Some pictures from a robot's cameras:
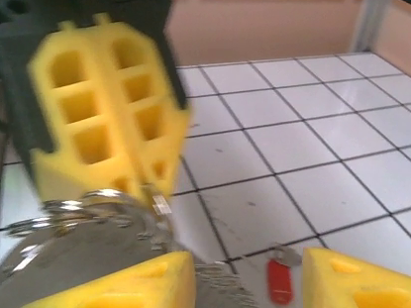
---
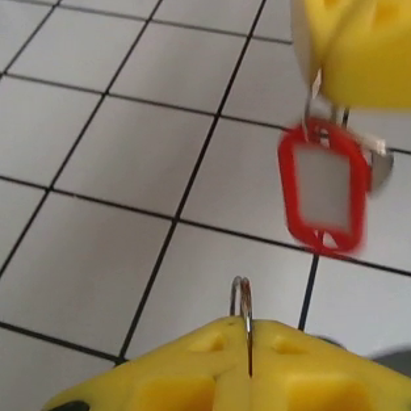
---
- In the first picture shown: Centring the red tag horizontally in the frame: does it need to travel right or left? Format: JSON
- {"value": "left"}
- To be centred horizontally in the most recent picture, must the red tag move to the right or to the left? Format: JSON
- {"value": "left"}
